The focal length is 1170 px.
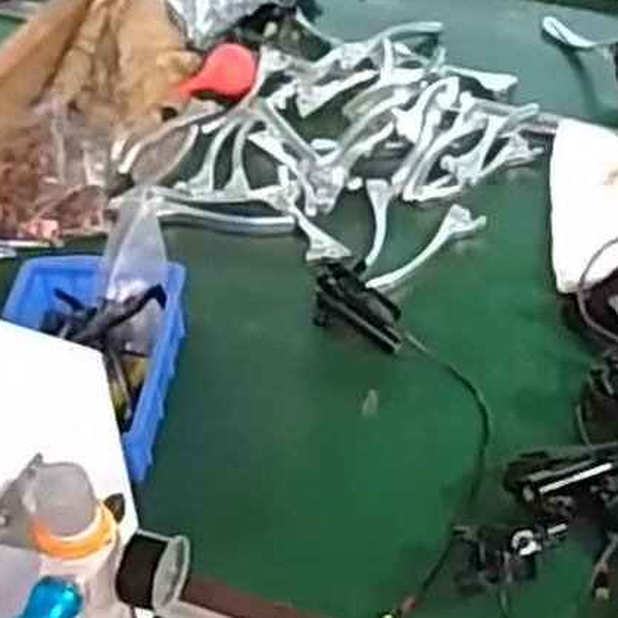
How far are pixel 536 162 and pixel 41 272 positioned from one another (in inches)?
18.60

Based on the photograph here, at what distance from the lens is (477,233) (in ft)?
3.460

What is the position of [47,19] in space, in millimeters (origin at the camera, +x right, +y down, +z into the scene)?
(-248, -273, 1177)

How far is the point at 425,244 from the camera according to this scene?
104.3 centimetres

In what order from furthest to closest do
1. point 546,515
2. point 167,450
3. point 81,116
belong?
point 81,116 → point 167,450 → point 546,515

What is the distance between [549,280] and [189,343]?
321mm

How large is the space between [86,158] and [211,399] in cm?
30.0

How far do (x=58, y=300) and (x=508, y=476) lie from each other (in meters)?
0.398

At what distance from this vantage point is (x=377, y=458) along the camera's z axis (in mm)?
905

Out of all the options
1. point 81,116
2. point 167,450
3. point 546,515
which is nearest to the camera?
point 546,515

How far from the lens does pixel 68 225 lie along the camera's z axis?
3.566ft

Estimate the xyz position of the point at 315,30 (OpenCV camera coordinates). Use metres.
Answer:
(0.009, -0.299, 1.312)

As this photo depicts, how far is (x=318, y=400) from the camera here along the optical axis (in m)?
0.945

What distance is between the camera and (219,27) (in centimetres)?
126.9

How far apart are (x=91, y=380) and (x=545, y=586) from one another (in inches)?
14.04

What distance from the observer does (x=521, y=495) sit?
2.720 feet

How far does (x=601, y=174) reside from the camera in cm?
110.5

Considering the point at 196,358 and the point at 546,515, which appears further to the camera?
the point at 196,358

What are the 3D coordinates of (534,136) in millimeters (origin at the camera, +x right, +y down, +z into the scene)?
(218, -166, 1145)

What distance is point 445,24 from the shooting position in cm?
133.5

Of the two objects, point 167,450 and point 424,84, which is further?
point 424,84

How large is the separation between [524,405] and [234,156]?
0.390m

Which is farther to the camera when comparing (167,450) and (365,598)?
(167,450)
